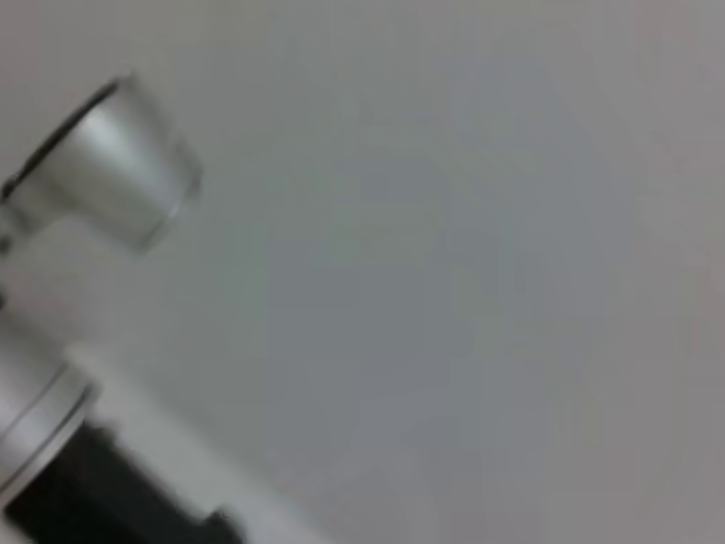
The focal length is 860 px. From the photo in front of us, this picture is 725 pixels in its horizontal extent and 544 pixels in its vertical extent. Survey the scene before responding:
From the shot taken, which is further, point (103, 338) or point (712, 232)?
point (103, 338)

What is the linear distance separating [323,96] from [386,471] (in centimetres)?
27.3

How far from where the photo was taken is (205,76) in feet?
1.99

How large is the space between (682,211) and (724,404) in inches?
4.60

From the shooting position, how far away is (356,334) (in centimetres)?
62.0

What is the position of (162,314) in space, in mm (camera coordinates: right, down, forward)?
(-159, 33, 693)

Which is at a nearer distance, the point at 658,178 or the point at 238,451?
the point at 658,178

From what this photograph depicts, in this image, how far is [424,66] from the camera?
53.4 centimetres

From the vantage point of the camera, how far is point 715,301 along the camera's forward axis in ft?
1.60

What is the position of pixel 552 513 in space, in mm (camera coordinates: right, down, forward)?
(124, 158, 575)

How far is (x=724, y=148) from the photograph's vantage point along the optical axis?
1.478 ft

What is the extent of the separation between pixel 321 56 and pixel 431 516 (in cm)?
32.8

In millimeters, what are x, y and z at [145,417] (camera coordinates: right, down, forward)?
(-179, 120, 726)

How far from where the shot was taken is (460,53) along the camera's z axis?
20.54 inches

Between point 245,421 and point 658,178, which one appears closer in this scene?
point 658,178

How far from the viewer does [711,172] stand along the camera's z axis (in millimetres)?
460

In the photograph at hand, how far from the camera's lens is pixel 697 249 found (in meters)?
0.48

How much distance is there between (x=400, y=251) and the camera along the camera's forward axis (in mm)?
580

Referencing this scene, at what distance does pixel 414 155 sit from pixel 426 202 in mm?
31

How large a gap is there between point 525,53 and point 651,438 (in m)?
0.24

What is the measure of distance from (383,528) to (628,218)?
0.993ft
